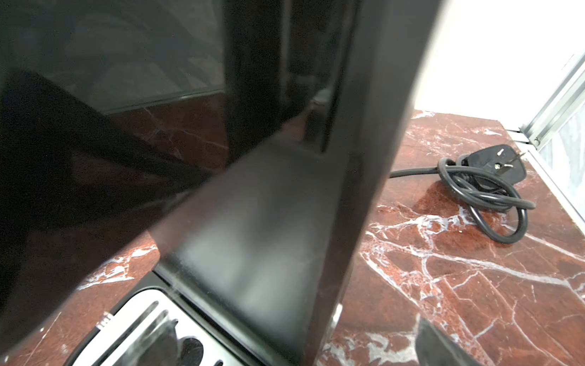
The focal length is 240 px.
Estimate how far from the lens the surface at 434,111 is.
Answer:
The depth is 0.38 m.
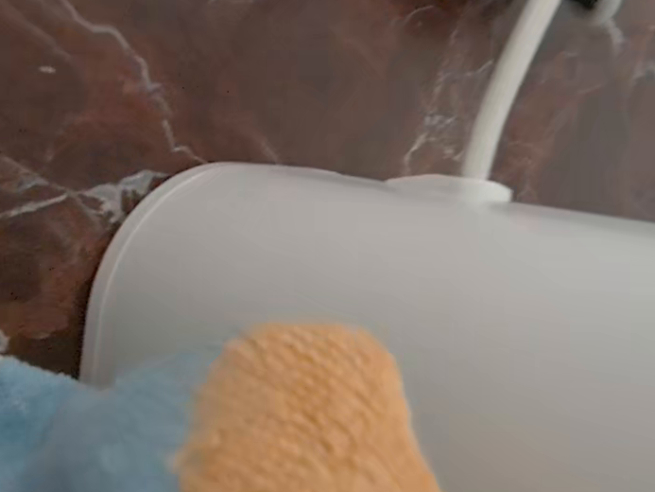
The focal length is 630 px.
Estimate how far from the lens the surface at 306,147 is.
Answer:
The depth is 0.21 m.
